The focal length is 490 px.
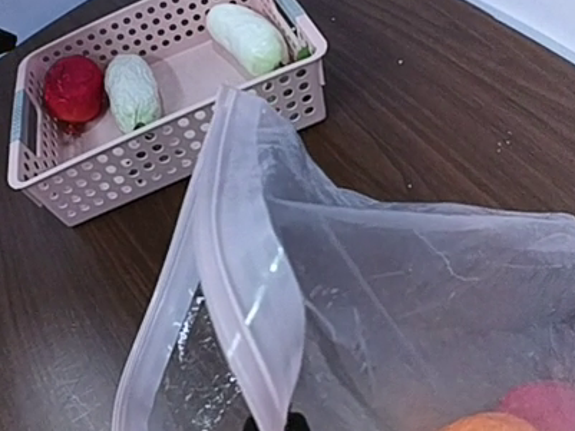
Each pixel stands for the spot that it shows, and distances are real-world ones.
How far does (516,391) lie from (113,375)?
29.0 centimetres

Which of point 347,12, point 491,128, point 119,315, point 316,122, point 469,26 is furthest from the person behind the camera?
point 347,12

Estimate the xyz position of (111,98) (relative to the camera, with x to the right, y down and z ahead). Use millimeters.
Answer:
(-178, -117, 458)

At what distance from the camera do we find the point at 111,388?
13.58 inches

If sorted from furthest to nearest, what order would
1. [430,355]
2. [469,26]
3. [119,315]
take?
[469,26]
[119,315]
[430,355]

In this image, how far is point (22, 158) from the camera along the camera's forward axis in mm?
390

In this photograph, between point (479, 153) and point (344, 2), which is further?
point (344, 2)

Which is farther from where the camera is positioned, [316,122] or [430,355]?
[316,122]

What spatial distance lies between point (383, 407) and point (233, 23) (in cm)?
38.1

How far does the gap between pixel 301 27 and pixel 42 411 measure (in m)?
0.390

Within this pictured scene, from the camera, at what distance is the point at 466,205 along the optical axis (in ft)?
1.206

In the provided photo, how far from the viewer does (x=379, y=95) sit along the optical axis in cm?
45.0

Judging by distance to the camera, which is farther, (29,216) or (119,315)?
(29,216)

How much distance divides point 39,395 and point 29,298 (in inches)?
3.79

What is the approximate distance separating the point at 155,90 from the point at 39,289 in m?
0.225

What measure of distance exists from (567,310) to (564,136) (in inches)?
6.66

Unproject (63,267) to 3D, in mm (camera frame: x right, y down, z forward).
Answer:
(-205, 50, 415)

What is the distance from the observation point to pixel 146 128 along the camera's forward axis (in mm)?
369

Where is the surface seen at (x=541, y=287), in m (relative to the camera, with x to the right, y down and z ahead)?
(0.176, 0.052, 0.305)

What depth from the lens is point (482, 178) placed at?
0.380m

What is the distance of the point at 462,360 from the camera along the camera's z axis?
11.49 inches

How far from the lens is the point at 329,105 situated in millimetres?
456

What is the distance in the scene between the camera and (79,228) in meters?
0.435
